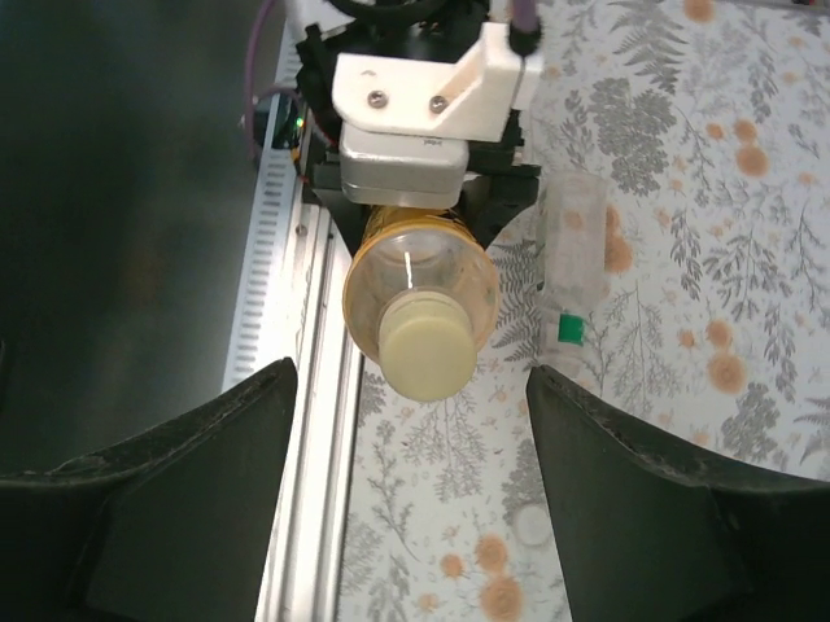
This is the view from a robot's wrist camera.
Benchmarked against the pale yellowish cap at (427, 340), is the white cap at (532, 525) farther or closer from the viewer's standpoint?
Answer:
farther
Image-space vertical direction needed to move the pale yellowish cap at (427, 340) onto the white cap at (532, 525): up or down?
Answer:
down
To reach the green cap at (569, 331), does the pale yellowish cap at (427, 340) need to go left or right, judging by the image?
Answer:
right
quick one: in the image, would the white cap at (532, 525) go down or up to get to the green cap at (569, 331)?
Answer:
up
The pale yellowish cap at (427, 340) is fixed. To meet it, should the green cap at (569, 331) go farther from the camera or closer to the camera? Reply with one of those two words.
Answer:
closer
